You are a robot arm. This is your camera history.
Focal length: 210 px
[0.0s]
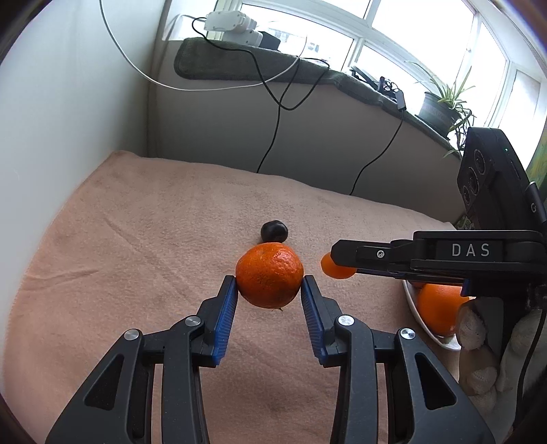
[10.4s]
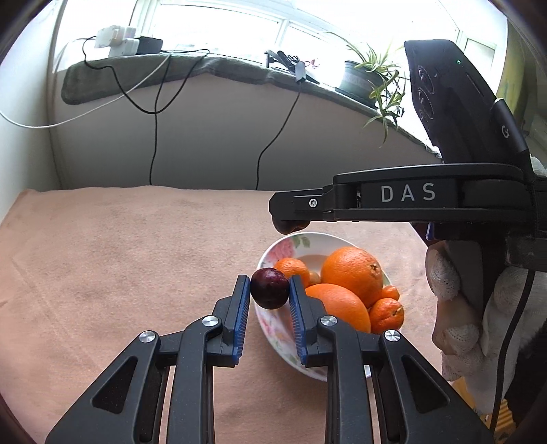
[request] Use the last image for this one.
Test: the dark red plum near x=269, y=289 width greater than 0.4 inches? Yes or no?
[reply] Yes.
